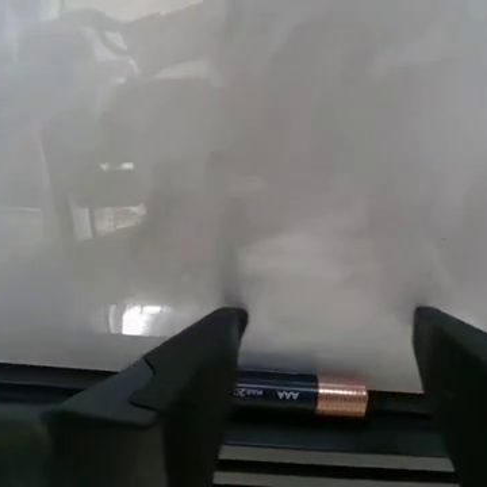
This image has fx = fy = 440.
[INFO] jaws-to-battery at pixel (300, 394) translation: 0.2 cm to the left, then 2.0 cm down, then 0.2 cm back
